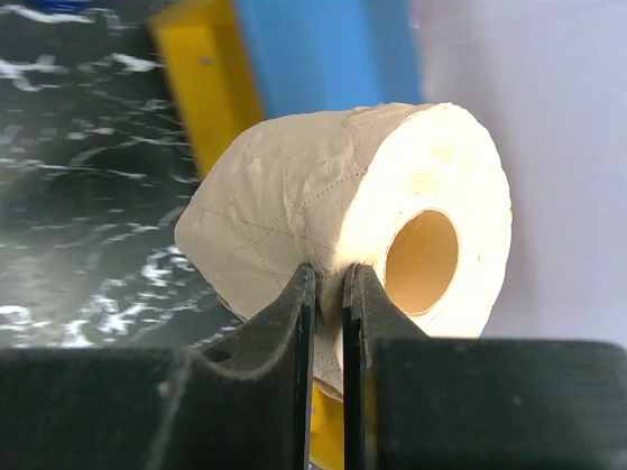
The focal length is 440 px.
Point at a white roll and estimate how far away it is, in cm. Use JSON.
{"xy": [395, 189], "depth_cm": 14.3}
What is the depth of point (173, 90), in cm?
41.9
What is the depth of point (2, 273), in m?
0.331
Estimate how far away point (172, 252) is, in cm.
42.6
